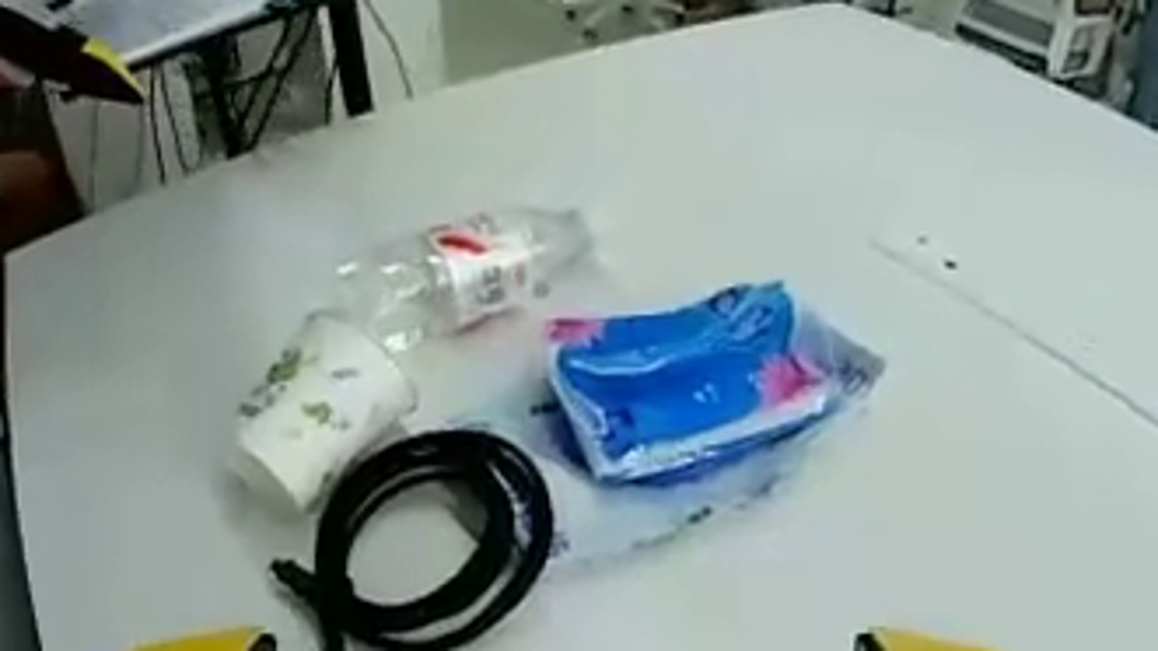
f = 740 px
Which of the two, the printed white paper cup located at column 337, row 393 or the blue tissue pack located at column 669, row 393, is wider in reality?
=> The blue tissue pack.
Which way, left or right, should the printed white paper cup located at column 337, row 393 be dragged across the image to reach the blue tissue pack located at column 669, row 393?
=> Right.
